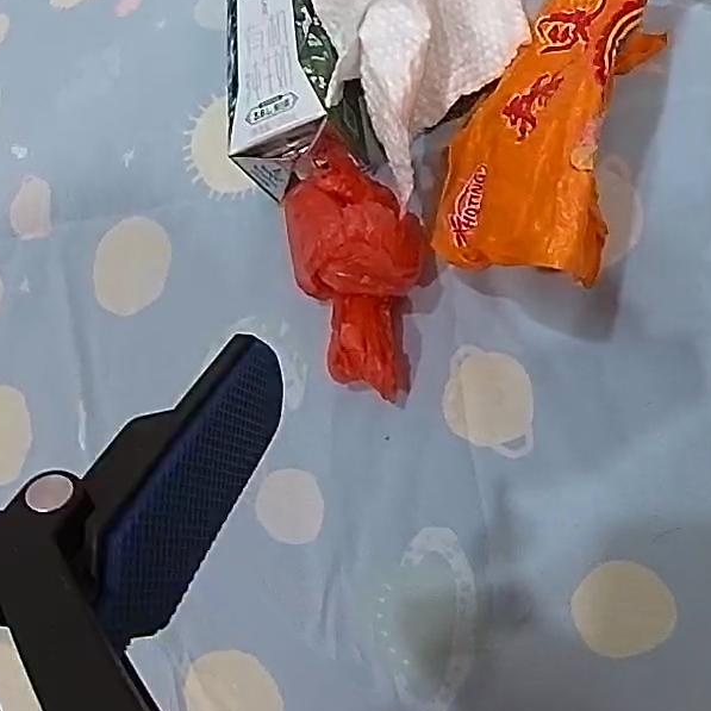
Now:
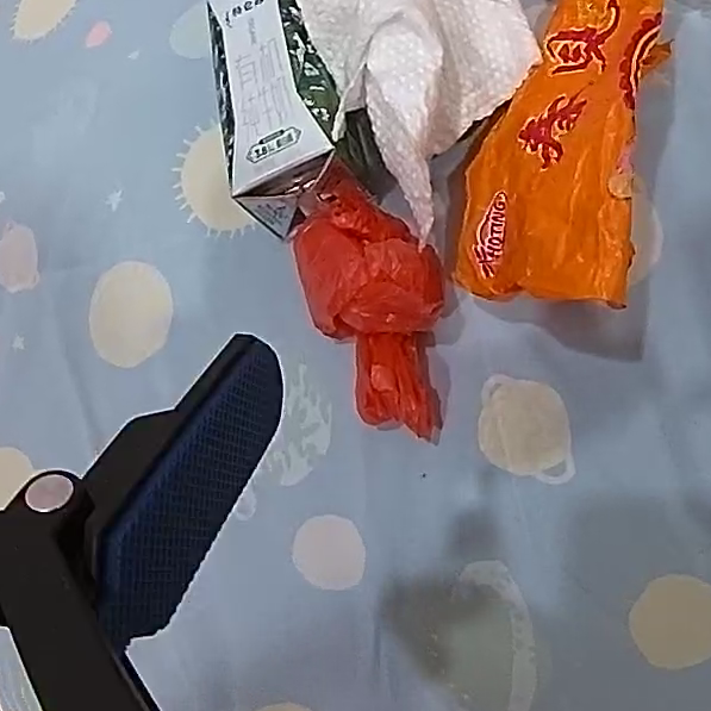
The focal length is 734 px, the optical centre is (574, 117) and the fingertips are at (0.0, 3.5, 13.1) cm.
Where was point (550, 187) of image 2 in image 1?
[519, 158]
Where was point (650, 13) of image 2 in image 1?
out of view
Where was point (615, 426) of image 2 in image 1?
[577, 404]
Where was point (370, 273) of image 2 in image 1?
[346, 233]
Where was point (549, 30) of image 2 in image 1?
[543, 12]
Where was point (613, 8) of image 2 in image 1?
out of view
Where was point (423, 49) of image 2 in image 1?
[412, 21]
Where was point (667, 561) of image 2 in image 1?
[618, 546]
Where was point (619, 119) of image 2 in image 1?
[588, 94]
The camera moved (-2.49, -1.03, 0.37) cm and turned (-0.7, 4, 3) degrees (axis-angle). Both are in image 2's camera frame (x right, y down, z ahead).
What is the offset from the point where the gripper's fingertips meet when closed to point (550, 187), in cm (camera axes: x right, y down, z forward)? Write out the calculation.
Same point in image 1: (519, 158)
Lens distortion: small
Corrected for the turn = (519, 158) rotated by (0.7, -4, -3) degrees = (469, 153)
Disparity in x = 469 − 550 = -81 px
Pixels from centre = 469 − 574 = -105 px
Depth = (focal length × move right − pixels from centre × move ahead) / disparity = (734 × (-2.49) − (-105) × 0.37) / (-81) = (-1827.66 − (-38.85)) / (-81) = -1788.81 / (-81) = 22.1 cm
Right of the camera = (x − centre x) × depth / focal length = (550 − 574) × 22.1 / 734 = -0.7 cm
Down from the camera = (y − centre y) × depth / focal length = (187 − 117) × 22.1 / 734 = 2.1 cm
From the fingertips = (right, down, depth) − fingertips = (-0.7, 2.1, 22.1) − (0.0, 3.5, 13.1) = (-0.7, -1.4, 9.0) cm
Between the fingers? no
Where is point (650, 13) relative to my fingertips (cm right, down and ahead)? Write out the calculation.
Same point in image 1: out of view, so can't triangulate
Estimated depth ≈ 24.3 cm
Right of the camera = (x − centre x) × depth / focal length = (650 − 574) × 24.3 / 734 = 2.5 cm
Down from the camera = (y − centre y) × depth / focal length = (13 − 117) × 24.3 / 734 = -3.4 cm
From the fingertips = (right, down, depth) − fingertips = (2.5, -3.4, 24.3) − (0.0, 3.5, 13.1) = (2.5, -6.9, 11.2) cm
Between the fingers? no
